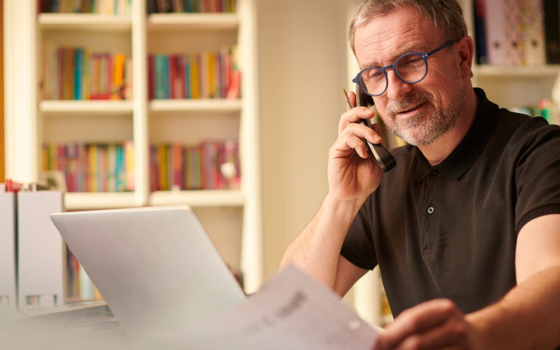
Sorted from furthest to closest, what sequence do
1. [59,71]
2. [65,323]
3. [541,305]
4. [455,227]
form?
[59,71] > [455,227] > [65,323] > [541,305]

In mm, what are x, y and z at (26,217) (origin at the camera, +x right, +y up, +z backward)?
(-511, -86, -1253)

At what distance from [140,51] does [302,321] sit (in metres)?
2.62

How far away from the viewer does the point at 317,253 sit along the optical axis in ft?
4.33

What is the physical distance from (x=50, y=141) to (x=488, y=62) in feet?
7.34

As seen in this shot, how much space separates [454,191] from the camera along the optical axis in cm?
126

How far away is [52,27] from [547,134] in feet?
8.46

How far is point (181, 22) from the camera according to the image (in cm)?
301

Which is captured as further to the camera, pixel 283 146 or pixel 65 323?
pixel 283 146

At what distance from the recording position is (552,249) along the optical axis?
0.86 meters

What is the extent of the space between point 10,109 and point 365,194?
2.33 metres

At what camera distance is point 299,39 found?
11.1 feet

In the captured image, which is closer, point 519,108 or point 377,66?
point 377,66

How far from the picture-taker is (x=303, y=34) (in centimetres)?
340

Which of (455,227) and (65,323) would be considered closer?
(65,323)

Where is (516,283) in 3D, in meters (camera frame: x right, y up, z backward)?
(0.42, -0.19, -1.12)

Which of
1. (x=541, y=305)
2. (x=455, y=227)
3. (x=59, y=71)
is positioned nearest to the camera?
(x=541, y=305)

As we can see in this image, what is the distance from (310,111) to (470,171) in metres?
2.18

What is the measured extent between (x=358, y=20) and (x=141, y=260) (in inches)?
33.7

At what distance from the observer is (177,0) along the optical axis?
3074mm

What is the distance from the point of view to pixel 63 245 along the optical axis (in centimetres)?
129

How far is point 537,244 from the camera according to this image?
0.89 metres

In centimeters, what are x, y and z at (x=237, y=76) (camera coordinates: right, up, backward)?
(-21, 49, -308)
